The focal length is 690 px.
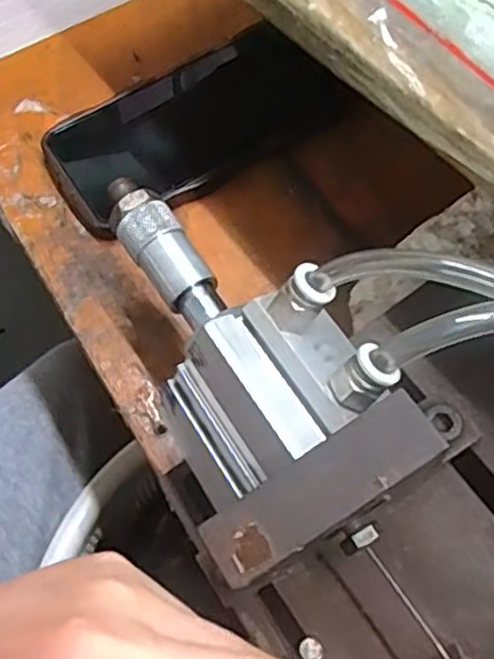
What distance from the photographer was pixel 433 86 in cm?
21.7

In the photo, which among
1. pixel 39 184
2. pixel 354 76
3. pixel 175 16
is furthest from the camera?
pixel 175 16

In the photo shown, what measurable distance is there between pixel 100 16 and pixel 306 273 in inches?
11.55

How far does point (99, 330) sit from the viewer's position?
12.73 inches

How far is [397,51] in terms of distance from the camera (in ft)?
0.728

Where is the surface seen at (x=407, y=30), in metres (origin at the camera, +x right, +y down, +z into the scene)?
(0.050, -0.096, 0.220)

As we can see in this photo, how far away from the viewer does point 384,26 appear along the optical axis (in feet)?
0.735

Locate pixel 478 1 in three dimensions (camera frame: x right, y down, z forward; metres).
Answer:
(0.068, -0.099, 0.210)

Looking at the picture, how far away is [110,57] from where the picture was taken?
402mm

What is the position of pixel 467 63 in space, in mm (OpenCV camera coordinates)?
(64, -80, 211)

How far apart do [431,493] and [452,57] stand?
0.146 m

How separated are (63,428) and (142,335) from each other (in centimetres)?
18.8

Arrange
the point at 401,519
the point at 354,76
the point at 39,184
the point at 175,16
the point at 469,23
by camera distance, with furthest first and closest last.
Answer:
the point at 175,16 → the point at 39,184 → the point at 401,519 → the point at 354,76 → the point at 469,23

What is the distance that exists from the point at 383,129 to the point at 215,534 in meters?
0.254

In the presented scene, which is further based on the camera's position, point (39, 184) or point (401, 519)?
point (39, 184)

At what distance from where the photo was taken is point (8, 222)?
0.348 metres

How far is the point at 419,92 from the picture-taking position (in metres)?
0.219

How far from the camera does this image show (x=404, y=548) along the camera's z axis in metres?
0.255

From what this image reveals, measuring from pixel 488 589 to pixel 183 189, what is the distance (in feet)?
0.718

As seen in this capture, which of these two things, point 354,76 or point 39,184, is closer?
point 354,76

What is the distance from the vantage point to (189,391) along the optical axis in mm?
238

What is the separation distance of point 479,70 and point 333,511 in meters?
0.134
